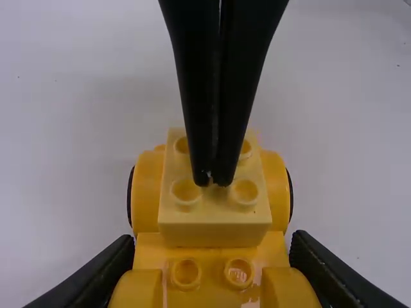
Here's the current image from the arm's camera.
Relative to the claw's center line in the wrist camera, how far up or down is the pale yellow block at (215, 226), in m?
0.024 m up
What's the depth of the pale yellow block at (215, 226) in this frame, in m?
0.071 m
